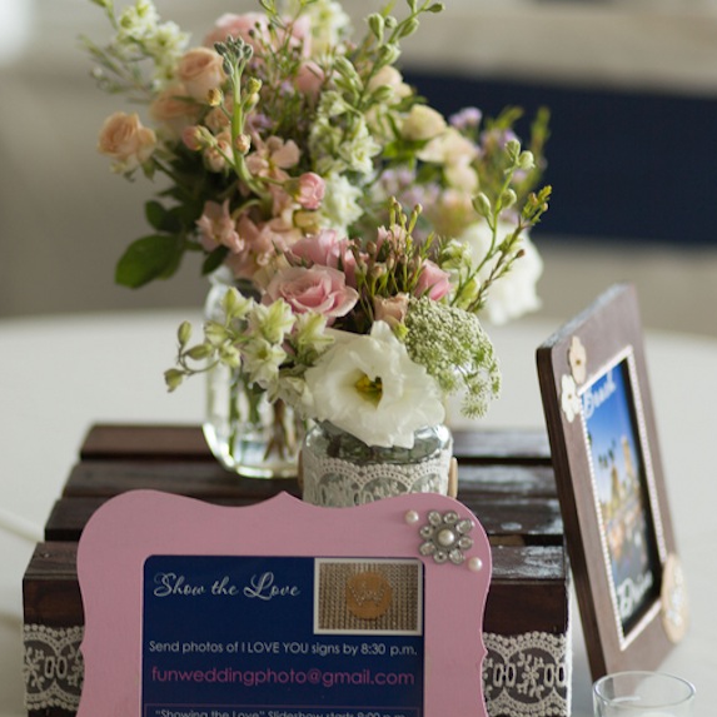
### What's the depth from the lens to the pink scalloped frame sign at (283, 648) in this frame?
1.18 m

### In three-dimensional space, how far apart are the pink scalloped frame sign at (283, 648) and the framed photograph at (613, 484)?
0.23 m

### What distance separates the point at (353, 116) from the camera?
1.27 m

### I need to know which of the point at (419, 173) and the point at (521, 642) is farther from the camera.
the point at (419, 173)

